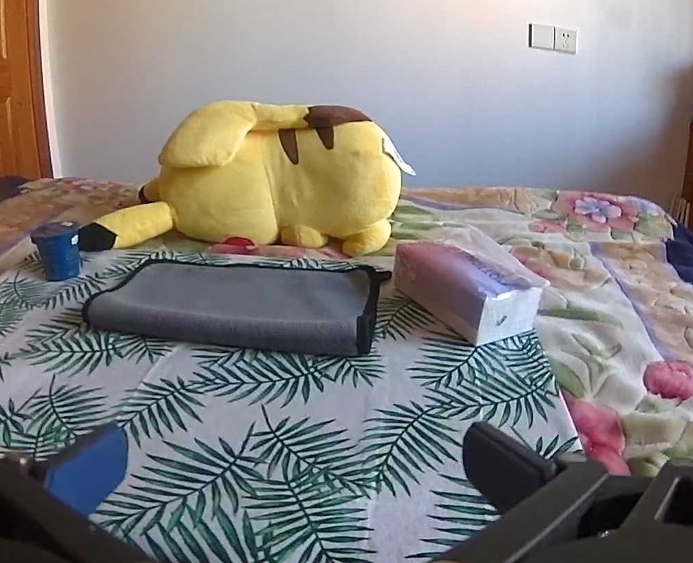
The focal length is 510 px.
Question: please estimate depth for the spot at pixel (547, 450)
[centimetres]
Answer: The depth is 35.2 centimetres.

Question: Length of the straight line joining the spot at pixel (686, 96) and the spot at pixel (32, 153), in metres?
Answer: 2.503 metres

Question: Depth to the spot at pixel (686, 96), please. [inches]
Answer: It's 57.8 inches away.

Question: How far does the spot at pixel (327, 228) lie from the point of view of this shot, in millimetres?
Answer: 768 millimetres.

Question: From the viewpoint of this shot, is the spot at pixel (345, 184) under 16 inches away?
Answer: no

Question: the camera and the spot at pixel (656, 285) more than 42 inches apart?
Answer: no

